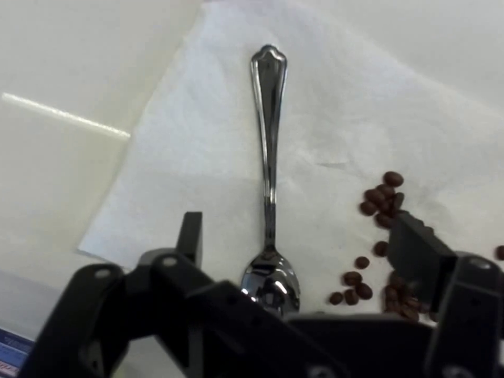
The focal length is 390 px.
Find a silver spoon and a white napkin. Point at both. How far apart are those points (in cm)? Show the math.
Silver spoon: at (270, 285), depth ~ 23.2 cm
White napkin: at (375, 121), depth ~ 21.8 cm
Offset in the image plane ~ 11.2 cm
Depth offset = 23.2 - 21.8 = 1.4 cm
Straight-line distance = sqrt(offset in the image plane**2 + depth offset**2) = sqrt(11.2**2 + 1.4**2) = 11.3 cm
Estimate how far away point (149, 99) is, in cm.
22.3
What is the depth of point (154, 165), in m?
0.229
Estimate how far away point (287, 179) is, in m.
0.226
